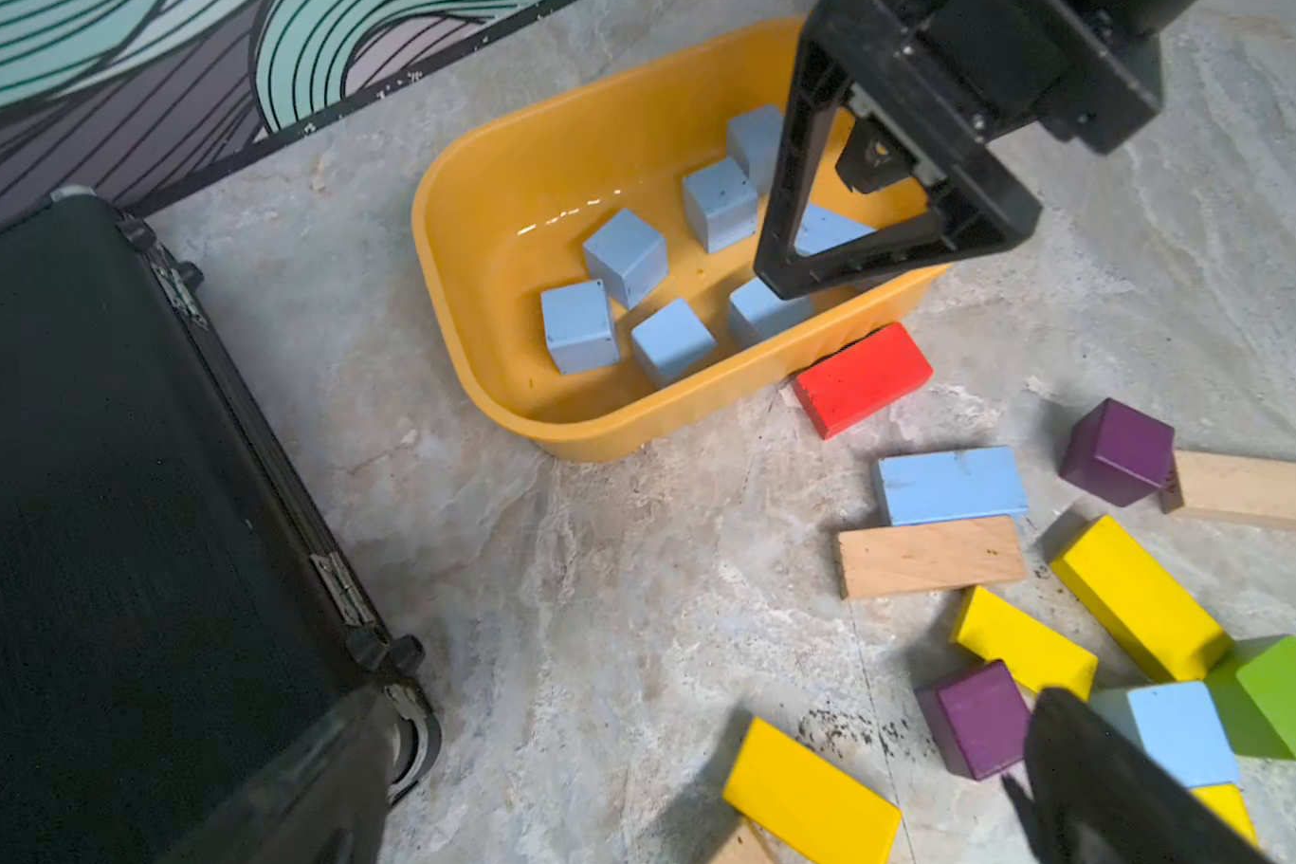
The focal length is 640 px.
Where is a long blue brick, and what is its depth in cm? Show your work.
Location: (952, 484)
Edges: (877, 491), (1021, 482)
Size in the image = sqrt((1021 - 877)^2 + (491 - 482)^2) = 144 px
Actual size ≈ 6.4 cm
Depth = focal length * actual size / size in the image = 640 * 6.4 / 144 = 28.4 cm
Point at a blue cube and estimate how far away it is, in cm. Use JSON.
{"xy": [1179, 726], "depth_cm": 22.6}
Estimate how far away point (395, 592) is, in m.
0.281
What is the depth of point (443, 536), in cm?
29.1
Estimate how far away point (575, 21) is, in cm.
44.2
